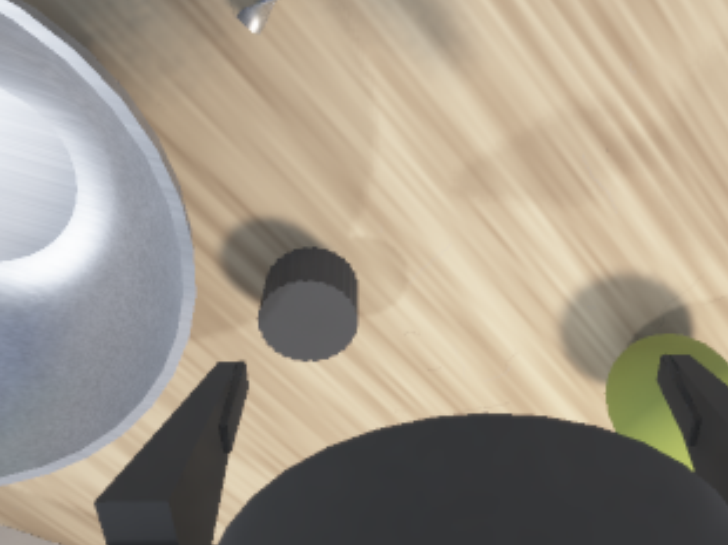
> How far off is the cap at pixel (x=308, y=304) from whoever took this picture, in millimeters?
212 millimeters
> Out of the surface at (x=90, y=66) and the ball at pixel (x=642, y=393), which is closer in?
The surface at (x=90, y=66)
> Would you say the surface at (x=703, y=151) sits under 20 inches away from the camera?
Yes
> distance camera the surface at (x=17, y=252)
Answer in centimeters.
21.9 centimeters
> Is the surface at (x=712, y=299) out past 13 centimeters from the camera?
Yes
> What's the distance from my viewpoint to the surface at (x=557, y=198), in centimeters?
21.4 centimeters
